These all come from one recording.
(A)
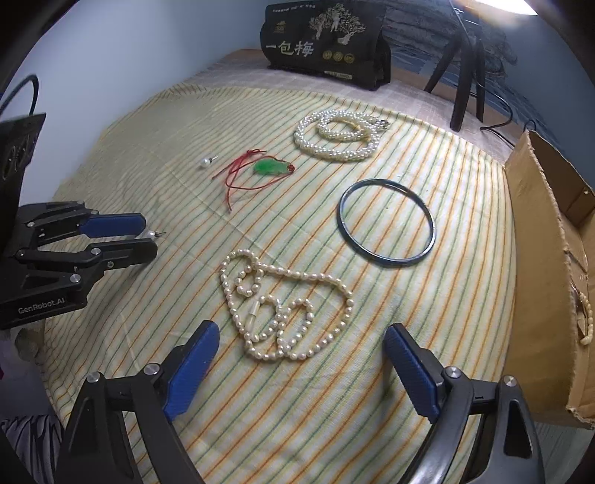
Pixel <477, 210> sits 0.144 metres from the camera.
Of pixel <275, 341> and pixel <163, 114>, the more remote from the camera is pixel <163, 114>.
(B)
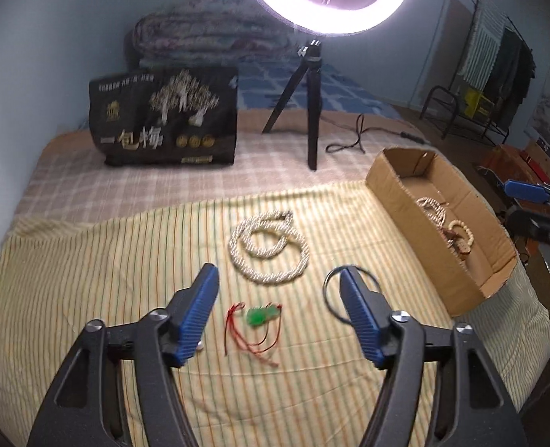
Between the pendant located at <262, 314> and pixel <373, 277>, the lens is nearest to the pendant located at <262, 314>.
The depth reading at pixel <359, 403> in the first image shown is 0.097 metres.
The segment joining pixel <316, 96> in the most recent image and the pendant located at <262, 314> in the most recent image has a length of 0.307 metres.
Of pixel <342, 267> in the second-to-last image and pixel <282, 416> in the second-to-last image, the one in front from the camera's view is pixel <282, 416> in the second-to-last image.
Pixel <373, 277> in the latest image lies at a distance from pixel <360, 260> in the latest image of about 0.026 metres.
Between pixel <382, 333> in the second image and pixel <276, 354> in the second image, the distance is 0.149 metres.
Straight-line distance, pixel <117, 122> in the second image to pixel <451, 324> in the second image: 0.532 metres.
